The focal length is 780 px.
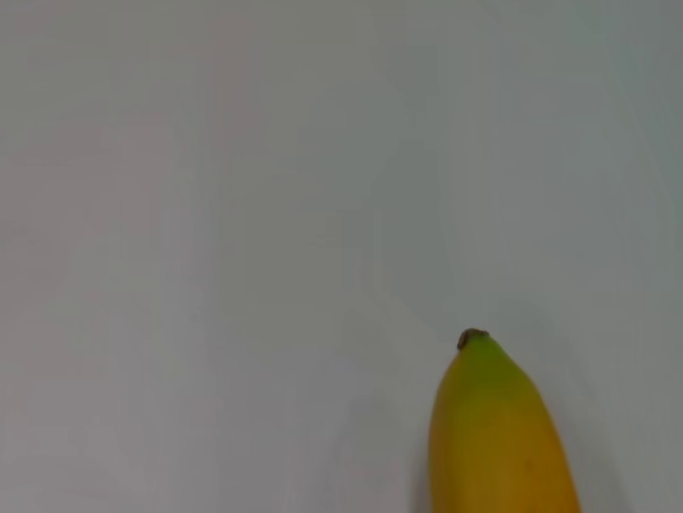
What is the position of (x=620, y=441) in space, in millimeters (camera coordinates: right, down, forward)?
(107, 71, 300)

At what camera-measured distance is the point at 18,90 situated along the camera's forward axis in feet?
1.314

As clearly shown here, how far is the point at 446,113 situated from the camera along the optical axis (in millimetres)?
382

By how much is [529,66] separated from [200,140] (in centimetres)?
16.9

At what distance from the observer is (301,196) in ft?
1.172

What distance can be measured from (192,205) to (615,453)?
206mm

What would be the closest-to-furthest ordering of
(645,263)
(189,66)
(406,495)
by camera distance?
(406,495) < (645,263) < (189,66)

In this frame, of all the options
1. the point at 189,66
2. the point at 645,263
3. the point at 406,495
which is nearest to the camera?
the point at 406,495

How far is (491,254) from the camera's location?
342 mm

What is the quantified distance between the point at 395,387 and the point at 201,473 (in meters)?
0.081

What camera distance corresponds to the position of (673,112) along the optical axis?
39.9cm

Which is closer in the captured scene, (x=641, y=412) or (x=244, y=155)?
(x=641, y=412)

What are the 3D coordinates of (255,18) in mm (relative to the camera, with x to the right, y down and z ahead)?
(-45, -124, 411)

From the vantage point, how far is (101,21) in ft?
1.371

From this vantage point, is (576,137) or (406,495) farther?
(576,137)

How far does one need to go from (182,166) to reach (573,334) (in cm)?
19.1

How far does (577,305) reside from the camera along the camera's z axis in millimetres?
330

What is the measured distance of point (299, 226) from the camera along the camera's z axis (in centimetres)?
34.9

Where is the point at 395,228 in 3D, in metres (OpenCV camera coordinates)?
(0.024, -0.012, 0.348)

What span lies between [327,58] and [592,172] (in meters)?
0.142

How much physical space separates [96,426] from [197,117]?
6.16 inches

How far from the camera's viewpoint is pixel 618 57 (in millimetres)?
410
